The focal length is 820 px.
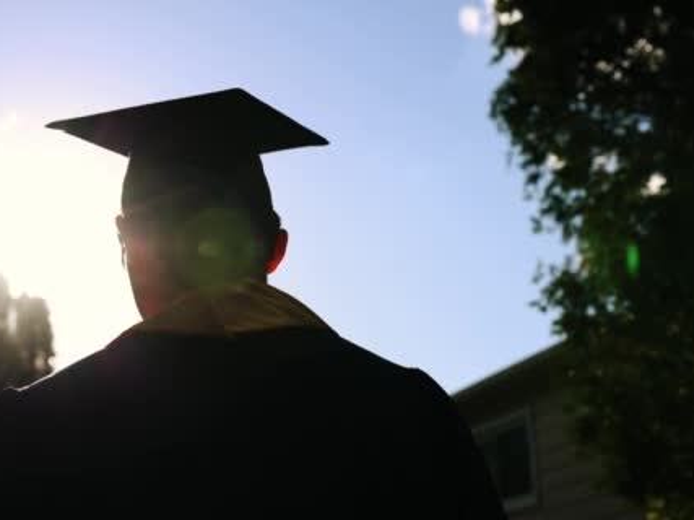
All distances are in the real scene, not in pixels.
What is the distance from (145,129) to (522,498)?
1323 centimetres

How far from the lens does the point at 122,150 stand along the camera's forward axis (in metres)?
3.11

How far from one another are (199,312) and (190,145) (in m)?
0.93

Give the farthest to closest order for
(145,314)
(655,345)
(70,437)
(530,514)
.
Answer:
(530,514), (655,345), (145,314), (70,437)

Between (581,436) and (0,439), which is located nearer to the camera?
(0,439)

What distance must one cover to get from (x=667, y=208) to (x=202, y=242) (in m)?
7.47

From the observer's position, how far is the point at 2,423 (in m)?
1.94

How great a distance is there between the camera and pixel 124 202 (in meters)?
2.40

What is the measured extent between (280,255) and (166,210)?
0.35 metres

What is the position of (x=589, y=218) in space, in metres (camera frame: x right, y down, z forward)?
(2.86, -0.49, 9.68)

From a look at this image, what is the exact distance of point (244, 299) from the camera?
7.07 feet

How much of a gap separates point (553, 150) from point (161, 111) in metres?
7.95

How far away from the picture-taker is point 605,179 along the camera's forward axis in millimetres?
9793

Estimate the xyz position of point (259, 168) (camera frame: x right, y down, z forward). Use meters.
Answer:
(-0.30, -0.32, 2.82)

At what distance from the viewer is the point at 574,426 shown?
951 centimetres

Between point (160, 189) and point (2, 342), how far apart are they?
182ft

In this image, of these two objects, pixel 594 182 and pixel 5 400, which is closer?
pixel 5 400

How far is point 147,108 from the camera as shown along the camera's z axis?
316 centimetres

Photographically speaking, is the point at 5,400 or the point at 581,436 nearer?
the point at 5,400

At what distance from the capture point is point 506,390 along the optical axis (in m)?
15.5

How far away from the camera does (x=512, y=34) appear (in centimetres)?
1066

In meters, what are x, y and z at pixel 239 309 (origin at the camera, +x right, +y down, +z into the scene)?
(-0.28, 0.13, 2.12)

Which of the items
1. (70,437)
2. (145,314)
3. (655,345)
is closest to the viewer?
(70,437)
